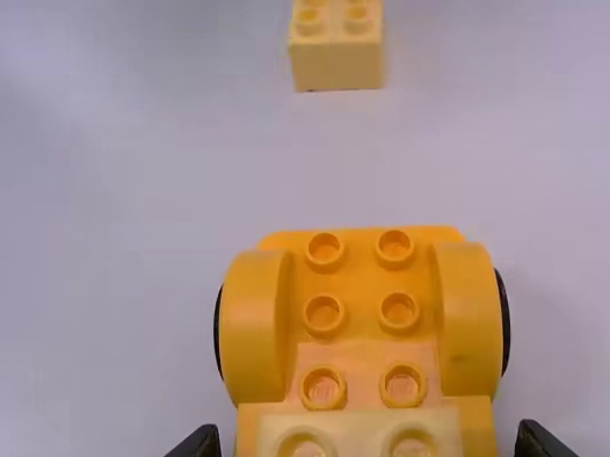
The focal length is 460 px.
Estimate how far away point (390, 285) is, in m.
0.094
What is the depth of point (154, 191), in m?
0.144
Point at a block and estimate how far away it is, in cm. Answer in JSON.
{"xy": [336, 51], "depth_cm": 14.9}
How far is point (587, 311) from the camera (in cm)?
11.8
